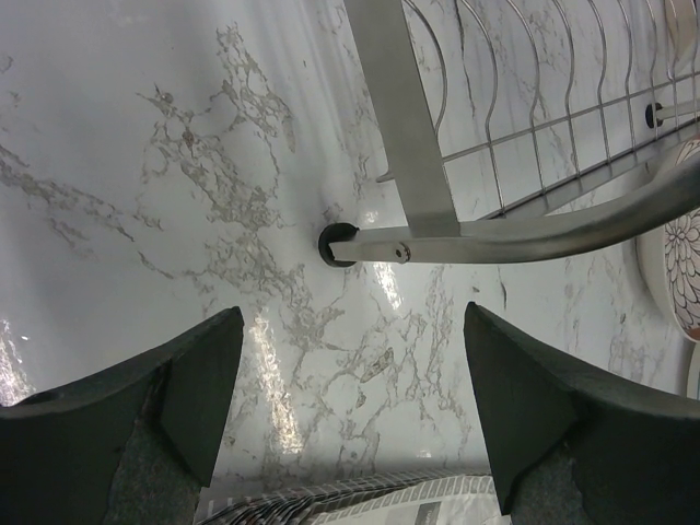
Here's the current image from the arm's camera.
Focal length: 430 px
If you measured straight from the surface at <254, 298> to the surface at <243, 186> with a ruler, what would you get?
53mm
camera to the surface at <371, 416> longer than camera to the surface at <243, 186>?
yes
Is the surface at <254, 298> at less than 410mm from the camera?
yes
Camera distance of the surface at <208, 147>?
190mm
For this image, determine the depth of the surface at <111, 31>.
168mm
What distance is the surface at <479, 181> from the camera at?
286mm
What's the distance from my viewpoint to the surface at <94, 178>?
167mm
